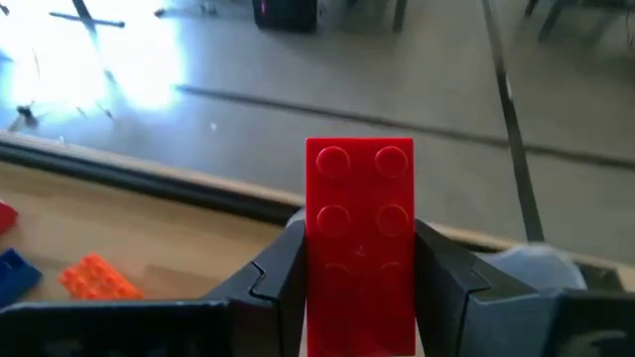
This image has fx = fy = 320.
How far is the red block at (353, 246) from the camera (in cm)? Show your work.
Real size ≈ 2.9 cm
Opposite edges: (308, 247), (413, 246)
Size in the image = √((413 − 308)² + (247 − 246)²) = 105 px
Depth = focal length × real size / size in the image = 320 × 2.9 / 105 = 8.8 cm
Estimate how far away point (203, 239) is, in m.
0.315
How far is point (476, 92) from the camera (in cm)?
211.3
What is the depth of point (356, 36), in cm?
261.7
